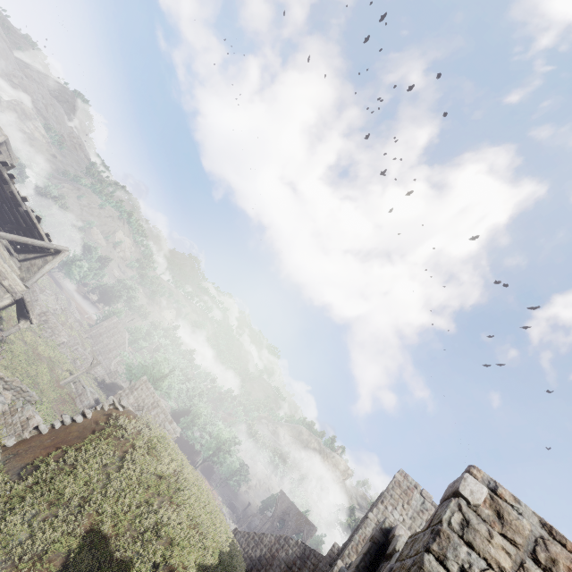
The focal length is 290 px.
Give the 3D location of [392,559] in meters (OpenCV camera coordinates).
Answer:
(1.95, 4.98, 5.21)

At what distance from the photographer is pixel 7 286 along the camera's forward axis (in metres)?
17.7

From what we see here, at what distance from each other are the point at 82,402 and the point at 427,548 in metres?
32.0

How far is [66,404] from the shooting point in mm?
24078

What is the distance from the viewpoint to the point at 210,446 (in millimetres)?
50875

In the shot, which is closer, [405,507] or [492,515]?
[492,515]

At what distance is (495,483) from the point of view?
329cm

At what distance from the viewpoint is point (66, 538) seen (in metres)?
6.10

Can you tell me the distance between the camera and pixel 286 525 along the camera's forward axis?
5109 centimetres

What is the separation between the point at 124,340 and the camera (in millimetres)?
53812

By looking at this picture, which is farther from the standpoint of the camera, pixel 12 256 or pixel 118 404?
pixel 12 256

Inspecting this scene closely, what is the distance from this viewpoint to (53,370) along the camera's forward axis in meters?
26.4

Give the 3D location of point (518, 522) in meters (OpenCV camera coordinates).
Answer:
(2.46, 2.49, 3.02)

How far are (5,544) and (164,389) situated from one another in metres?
37.3

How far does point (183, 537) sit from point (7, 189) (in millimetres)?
25541

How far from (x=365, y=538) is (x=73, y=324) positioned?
53.4 metres

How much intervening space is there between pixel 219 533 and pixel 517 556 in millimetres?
8563

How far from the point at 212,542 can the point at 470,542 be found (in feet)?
25.2

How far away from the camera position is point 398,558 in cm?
368

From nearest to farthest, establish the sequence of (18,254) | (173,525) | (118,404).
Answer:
(173,525) < (118,404) < (18,254)

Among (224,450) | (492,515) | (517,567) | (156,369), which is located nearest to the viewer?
(517,567)

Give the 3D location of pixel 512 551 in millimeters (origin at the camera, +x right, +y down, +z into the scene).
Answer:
(2251, 2642, 2842)
